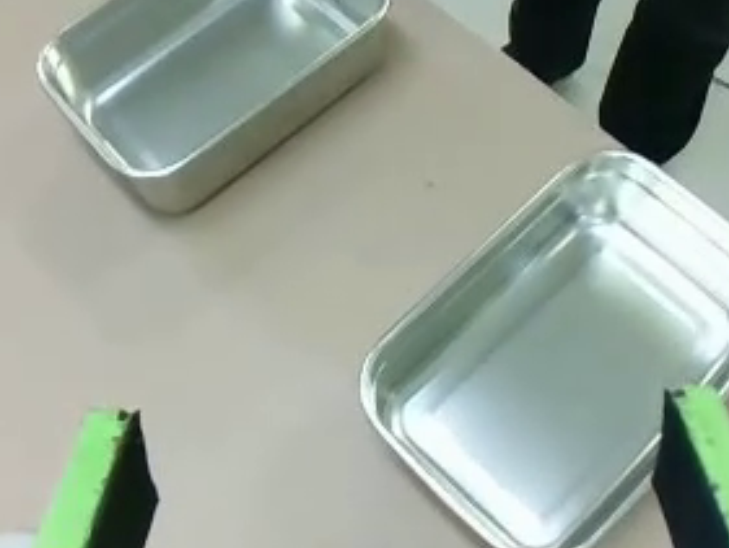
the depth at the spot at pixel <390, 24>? 55.8 centimetres
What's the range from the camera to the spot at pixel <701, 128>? 156.5 centimetres
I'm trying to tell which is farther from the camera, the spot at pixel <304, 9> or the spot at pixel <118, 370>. The spot at pixel <304, 9>
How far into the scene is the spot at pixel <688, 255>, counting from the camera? 45.1 centimetres
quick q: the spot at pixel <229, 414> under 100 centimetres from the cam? Yes
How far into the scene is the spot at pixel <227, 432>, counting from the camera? 45.6 centimetres
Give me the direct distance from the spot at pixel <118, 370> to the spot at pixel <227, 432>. 6.8 centimetres
